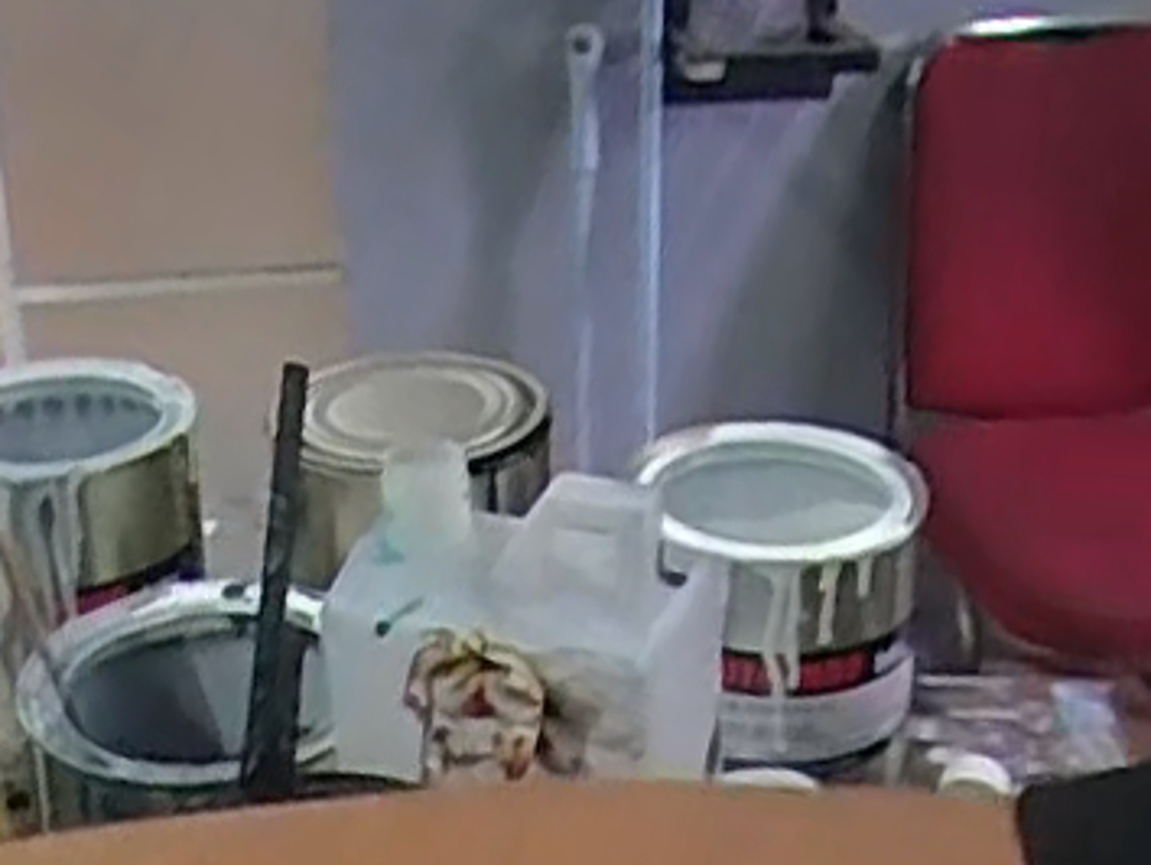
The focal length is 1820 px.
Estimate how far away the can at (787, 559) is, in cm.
68.4
